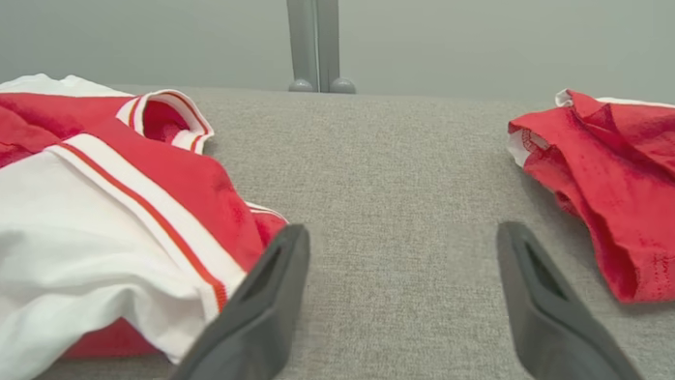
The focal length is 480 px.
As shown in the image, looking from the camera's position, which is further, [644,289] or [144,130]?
[144,130]

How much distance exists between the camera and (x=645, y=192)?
0.735ft

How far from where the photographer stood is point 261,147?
32.2 cm

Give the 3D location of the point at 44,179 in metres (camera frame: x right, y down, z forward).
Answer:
(-0.111, -0.004, 0.189)

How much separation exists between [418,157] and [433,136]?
34 mm

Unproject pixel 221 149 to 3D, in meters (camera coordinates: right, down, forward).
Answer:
(-0.076, -0.026, 0.321)

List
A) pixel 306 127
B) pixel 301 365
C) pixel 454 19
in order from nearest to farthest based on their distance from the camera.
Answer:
pixel 301 365, pixel 306 127, pixel 454 19

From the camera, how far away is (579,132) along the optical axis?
26.8 centimetres

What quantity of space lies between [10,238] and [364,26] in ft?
1.92

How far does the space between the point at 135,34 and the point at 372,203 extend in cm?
55.8

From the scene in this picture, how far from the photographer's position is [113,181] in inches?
7.43

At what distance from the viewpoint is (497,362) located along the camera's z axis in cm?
18.9

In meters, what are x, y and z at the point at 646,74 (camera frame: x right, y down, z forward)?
(0.482, -0.180, 0.696)

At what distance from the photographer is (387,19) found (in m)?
0.67

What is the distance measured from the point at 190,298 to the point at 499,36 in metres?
0.64

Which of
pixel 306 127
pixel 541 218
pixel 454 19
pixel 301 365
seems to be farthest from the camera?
pixel 454 19

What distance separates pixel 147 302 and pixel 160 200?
0.04 m

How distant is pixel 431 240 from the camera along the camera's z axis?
246 millimetres

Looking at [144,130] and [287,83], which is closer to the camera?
[144,130]

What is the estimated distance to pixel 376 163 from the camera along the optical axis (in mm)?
305

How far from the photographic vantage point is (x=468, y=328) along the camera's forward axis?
202mm

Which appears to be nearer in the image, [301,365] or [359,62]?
[301,365]

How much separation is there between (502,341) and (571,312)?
130 millimetres
